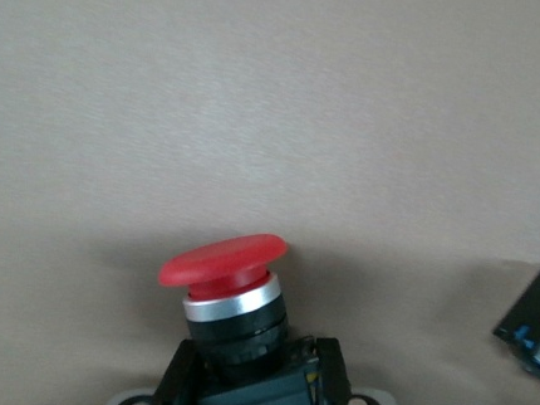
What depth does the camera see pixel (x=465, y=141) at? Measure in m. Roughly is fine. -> The camera is 0.16 metres from pixel (x=465, y=141).
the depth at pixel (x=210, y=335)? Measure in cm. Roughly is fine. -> Looks like 14 centimetres.
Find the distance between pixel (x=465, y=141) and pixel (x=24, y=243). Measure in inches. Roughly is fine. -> About 6 inches.
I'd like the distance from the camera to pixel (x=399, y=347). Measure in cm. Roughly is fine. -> Approximately 16 centimetres.
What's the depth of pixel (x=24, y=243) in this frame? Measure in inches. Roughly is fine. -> Looks like 6 inches.
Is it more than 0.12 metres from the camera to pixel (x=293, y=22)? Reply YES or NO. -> YES
